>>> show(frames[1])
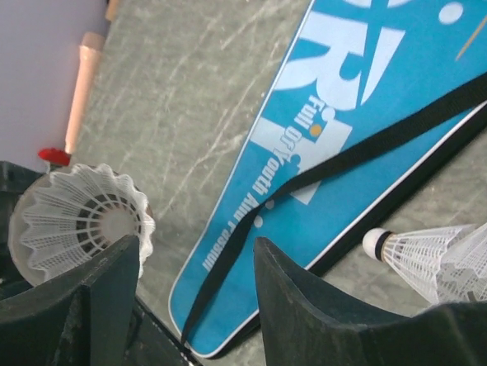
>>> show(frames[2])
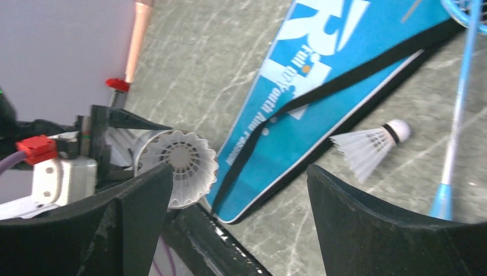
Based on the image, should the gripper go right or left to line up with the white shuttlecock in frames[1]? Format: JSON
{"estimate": "left"}
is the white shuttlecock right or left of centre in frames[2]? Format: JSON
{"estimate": "right"}
